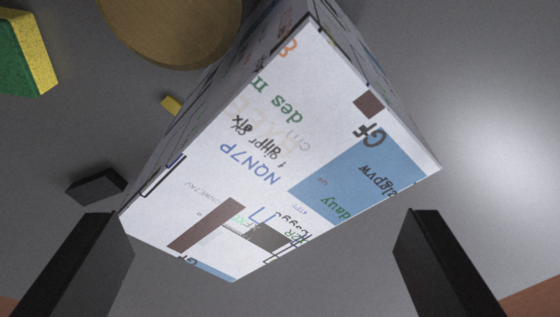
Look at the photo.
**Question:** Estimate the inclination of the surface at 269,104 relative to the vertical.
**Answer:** 90°

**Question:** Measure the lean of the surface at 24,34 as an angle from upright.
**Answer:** 0°

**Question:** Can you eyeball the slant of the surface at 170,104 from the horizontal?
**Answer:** 1°

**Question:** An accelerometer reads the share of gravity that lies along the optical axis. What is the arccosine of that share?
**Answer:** 39°

